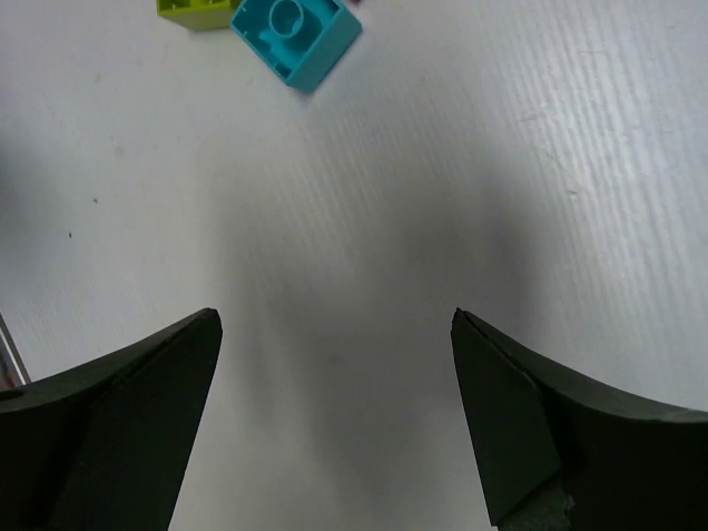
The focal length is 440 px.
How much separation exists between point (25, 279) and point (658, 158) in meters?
0.306

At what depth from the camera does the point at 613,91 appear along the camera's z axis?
13.7 centimetres

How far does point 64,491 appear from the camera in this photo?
0.069m

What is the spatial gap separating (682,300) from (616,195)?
4.1 centimetres

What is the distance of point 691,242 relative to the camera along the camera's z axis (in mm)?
138

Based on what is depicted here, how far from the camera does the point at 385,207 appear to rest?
0.169 m

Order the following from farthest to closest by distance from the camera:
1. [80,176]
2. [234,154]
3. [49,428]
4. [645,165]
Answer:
[80,176]
[234,154]
[645,165]
[49,428]

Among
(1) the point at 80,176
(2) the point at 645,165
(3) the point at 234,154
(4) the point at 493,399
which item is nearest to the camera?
(4) the point at 493,399

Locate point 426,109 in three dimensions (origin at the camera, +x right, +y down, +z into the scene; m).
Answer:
(0.026, -0.056, 0.157)

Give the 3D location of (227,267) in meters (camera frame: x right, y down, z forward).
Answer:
(-0.058, 0.001, 0.199)

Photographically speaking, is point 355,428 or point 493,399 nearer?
point 493,399

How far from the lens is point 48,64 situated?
0.208 metres

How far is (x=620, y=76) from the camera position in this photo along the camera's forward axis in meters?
0.136

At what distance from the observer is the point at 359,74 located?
0.532ft

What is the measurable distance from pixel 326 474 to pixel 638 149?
18.3 cm

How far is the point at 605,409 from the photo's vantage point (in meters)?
0.068

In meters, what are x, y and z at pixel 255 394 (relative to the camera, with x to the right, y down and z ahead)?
(-0.047, 0.062, 0.208)

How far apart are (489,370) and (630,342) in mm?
73

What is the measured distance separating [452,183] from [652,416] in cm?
11.1

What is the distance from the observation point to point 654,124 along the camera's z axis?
13.5cm

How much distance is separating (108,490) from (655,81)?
17.9 centimetres

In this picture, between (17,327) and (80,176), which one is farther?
(17,327)
